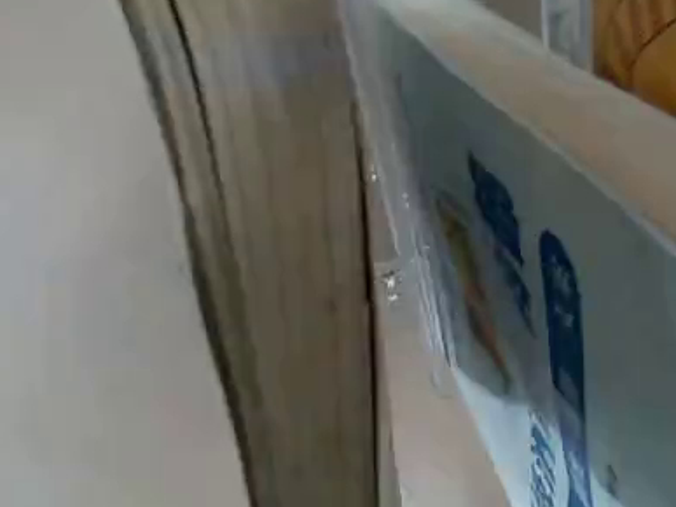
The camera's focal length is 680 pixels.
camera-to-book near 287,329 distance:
3 inches
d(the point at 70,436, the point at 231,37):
19 inches
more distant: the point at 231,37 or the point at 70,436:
the point at 70,436
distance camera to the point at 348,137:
3 inches
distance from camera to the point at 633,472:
5 inches
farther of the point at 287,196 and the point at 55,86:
the point at 55,86
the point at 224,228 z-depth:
3 inches
